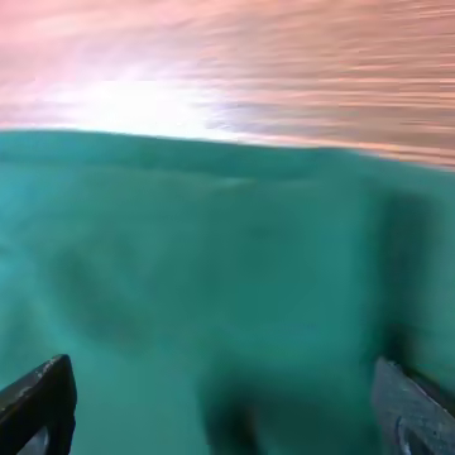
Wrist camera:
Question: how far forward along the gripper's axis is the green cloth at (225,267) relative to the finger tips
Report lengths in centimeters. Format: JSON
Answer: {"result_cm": 7.9}

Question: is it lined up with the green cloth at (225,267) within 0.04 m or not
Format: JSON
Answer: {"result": true}

